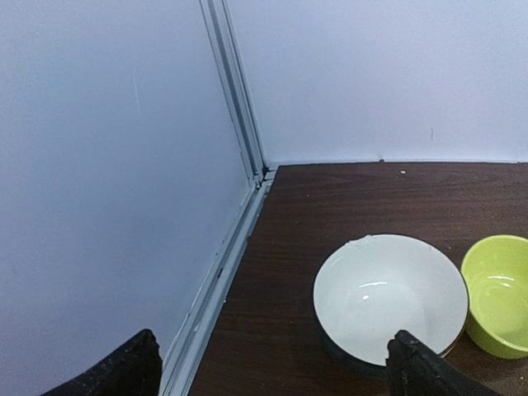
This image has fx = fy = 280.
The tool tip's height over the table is 5.1 inches.
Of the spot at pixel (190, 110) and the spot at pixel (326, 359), the spot at pixel (326, 359) is lower.
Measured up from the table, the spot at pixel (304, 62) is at 6.4 inches.
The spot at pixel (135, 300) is 1.9 inches above the table.
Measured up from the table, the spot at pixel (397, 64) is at 5.9 inches.
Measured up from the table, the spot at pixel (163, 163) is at 4.7 inches.
